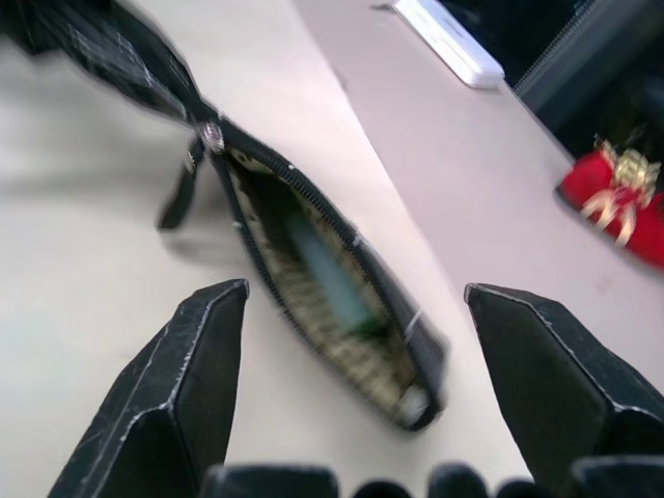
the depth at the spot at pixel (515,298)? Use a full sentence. The spot at pixel (515,298) appears at a camera distance of 8.4cm.
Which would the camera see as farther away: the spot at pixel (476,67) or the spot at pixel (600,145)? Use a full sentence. Comparing how far the spot at pixel (476,67) and the spot at pixel (600,145) are from the camera, the farther is the spot at pixel (476,67).
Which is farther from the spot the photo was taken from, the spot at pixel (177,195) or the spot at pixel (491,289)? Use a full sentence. Between the spot at pixel (177,195) and the spot at pixel (491,289), the more distant from the lens is the spot at pixel (177,195).
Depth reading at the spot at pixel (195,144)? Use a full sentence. Looking through the camera, the spot at pixel (195,144) is about 18.1cm away.
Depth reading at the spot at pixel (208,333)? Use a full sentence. From the lens, the spot at pixel (208,333) is about 7.2cm away.
